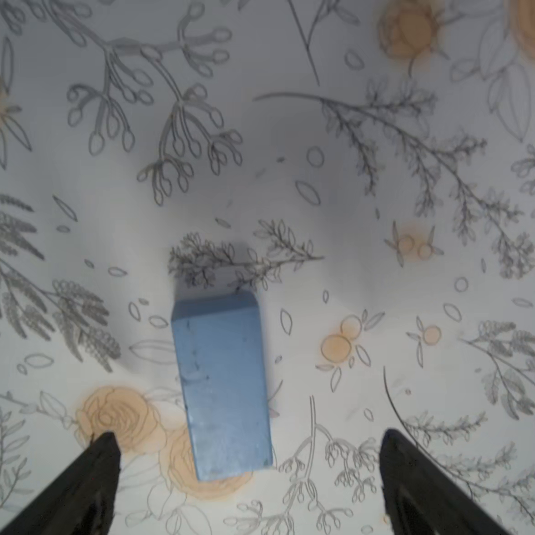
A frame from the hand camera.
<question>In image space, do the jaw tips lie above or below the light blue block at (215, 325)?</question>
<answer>Below</answer>
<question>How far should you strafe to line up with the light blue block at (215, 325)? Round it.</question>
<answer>Left: 1 centimeter</answer>
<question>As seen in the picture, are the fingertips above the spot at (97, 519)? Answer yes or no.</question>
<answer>Yes</answer>
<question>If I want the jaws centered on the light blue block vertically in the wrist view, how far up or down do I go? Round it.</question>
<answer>Up: 3 centimeters</answer>
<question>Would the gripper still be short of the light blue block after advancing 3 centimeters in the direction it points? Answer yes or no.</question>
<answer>No</answer>
